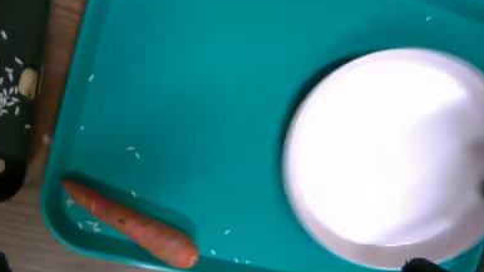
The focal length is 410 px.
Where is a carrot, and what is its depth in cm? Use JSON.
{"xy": [129, 224], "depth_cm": 32.8}
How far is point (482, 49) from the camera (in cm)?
37.8
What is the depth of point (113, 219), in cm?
32.7
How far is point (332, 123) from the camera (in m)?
0.355
